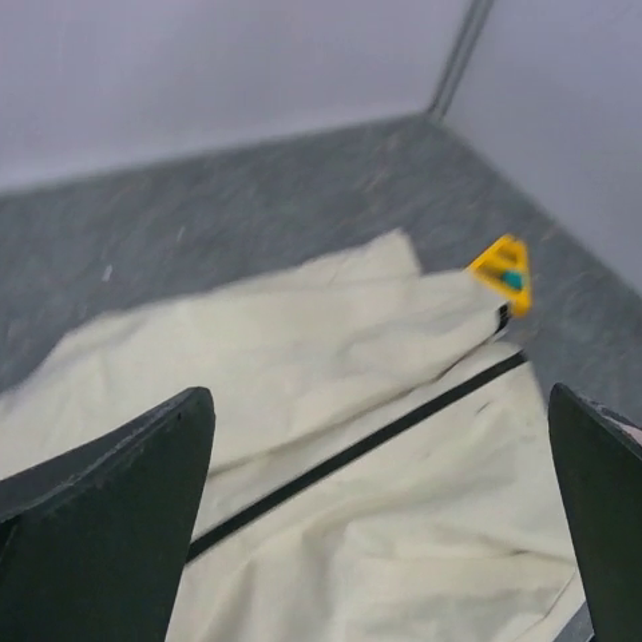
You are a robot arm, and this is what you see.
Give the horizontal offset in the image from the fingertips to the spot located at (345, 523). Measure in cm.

3.1 cm left.

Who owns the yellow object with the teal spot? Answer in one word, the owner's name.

Can't tell; the photo doesn't show who owns it.

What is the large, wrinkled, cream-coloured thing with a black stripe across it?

A piece of fabric

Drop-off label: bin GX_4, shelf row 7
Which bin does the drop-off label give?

Bin GX_4

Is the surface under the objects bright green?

No, the surface is grey.

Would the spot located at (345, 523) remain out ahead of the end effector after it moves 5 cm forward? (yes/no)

Yes.

